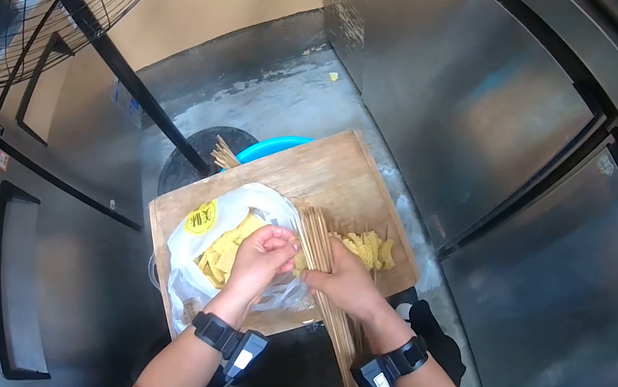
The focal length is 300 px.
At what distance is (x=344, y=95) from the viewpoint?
112.2 centimetres

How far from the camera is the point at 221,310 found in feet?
1.065

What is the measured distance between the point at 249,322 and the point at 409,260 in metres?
0.313

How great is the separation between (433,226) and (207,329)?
60.1cm

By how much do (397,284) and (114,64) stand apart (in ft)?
2.285

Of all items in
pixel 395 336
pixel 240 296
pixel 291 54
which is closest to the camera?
pixel 395 336

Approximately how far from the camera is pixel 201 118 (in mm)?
1141

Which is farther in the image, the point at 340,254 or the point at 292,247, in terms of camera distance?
the point at 292,247

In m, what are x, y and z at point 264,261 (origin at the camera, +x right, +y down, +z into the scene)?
(-0.058, 0.088, 0.373)

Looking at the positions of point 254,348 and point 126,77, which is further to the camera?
point 126,77

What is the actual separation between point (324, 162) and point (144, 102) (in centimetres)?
43.9

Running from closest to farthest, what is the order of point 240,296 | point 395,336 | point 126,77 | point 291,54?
point 395,336
point 240,296
point 126,77
point 291,54

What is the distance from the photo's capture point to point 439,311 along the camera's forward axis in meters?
0.798

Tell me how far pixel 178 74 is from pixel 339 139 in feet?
2.716

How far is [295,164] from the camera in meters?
0.591

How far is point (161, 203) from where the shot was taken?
1.918 feet

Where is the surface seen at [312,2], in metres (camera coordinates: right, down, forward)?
(0.018, -0.717, 0.941)

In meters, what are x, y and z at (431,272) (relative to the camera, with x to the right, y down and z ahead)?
(0.385, 0.248, 0.843)

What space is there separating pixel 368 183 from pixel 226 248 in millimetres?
291

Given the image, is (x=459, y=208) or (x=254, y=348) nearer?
(x=254, y=348)

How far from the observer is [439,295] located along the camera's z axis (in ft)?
2.670

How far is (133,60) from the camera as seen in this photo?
0.828 meters

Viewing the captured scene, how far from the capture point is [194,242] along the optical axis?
471mm
